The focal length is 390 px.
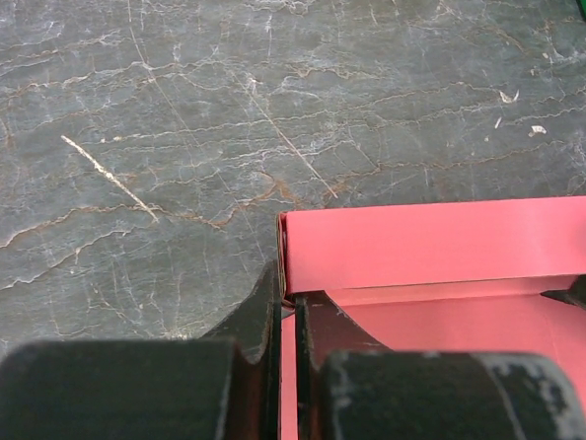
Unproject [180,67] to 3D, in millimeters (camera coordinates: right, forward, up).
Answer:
(-62, 213, 84)

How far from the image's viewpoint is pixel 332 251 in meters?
0.107

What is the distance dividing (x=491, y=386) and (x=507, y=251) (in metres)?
0.086

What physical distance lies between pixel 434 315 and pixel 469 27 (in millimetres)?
173

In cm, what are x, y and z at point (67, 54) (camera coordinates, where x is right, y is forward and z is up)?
(-12.4, 21.2, 9.1)

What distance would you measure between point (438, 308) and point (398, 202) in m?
0.055

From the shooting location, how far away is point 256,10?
0.226 metres

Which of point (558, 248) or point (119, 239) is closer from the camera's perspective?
point (558, 248)

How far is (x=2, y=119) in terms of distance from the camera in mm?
199

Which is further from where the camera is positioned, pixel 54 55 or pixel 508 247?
pixel 54 55

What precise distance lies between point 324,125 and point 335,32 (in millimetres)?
62

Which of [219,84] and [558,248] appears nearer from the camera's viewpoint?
[558,248]

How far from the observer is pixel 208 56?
216 millimetres

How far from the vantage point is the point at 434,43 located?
22.6 centimetres

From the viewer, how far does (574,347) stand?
17.4 centimetres

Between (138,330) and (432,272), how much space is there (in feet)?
0.435

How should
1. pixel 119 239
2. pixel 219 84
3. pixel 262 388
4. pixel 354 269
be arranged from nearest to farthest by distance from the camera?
pixel 262 388 < pixel 354 269 < pixel 119 239 < pixel 219 84

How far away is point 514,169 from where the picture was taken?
0.674 ft

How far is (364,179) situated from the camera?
19.9cm

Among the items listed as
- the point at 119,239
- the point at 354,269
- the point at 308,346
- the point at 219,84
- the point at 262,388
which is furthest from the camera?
the point at 219,84

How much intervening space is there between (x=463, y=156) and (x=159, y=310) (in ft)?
0.566

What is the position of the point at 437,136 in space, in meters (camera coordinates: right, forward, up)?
(0.078, 0.209, 0.045)

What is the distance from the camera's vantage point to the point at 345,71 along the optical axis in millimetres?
217
